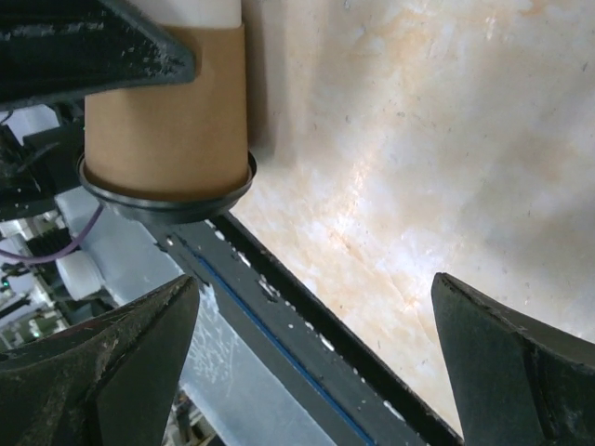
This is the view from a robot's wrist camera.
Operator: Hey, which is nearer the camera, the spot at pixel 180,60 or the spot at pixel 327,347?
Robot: The spot at pixel 180,60.
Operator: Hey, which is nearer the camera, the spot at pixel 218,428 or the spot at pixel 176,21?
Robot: The spot at pixel 176,21.
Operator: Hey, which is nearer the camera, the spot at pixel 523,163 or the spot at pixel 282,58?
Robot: The spot at pixel 523,163.
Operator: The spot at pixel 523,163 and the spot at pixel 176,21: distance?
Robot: 5.8 inches.
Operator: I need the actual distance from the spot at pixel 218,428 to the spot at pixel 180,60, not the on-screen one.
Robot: 27.2 inches.
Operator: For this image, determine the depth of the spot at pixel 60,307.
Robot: 119.1 inches.
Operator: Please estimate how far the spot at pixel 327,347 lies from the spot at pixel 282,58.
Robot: 7.8 inches.
